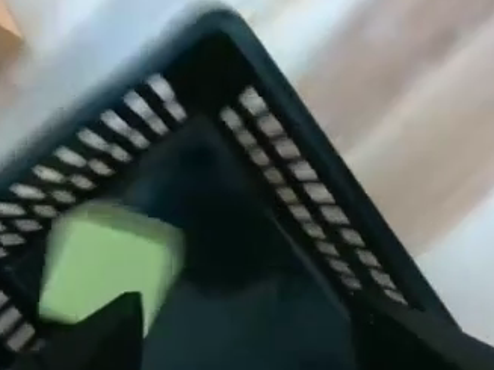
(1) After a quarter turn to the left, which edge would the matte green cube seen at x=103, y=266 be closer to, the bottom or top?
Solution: Bottom.
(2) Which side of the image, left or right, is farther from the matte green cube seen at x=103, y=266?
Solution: Right.
